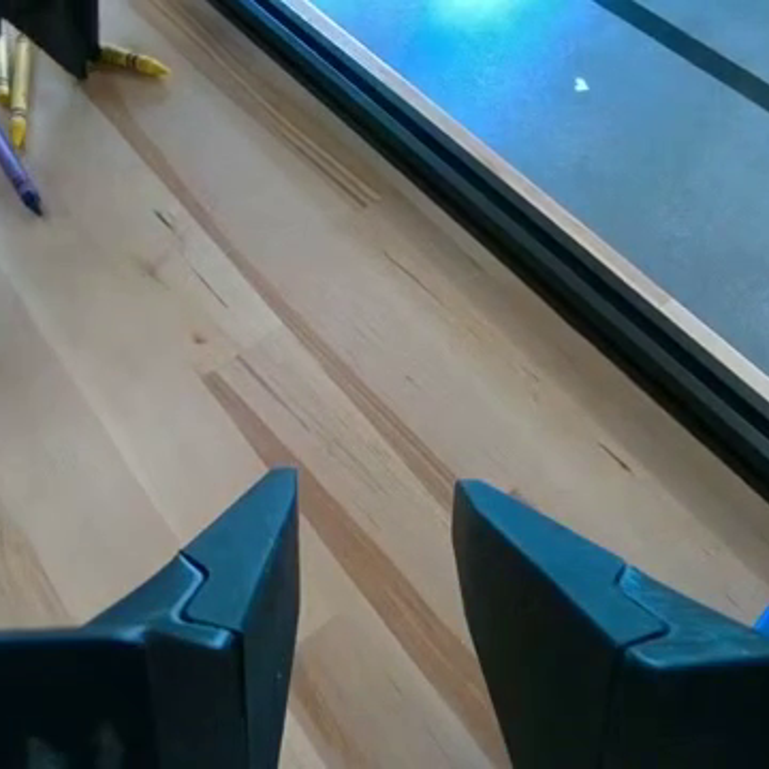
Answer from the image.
How much should the hand move in the plane normal to the approach direction to point right at the crayon @ x=114, y=56, in centimetres?
left: 13.3 cm, then up: 9.2 cm
What distance along the pointing axis separates the jaws from the crayon @ x=114, y=56, in centimetres?
roughly 33.2 cm
